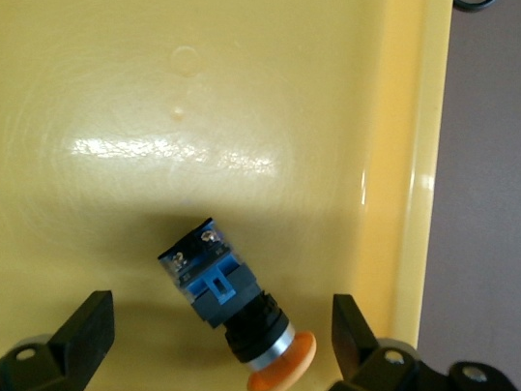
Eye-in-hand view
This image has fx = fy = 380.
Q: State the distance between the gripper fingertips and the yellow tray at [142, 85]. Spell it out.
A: twelve centimetres
